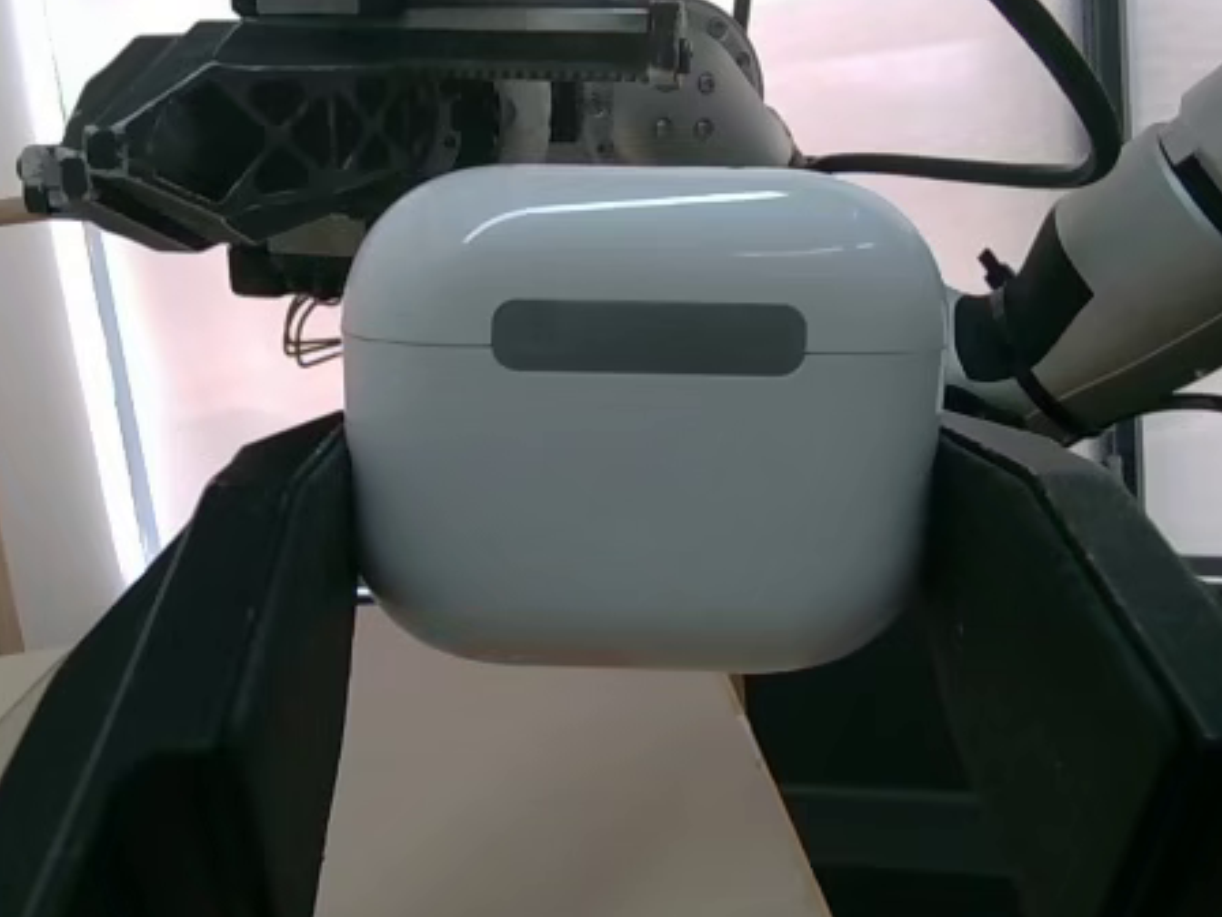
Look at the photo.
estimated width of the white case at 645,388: 4.9 centimeters
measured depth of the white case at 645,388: 8.7 centimeters
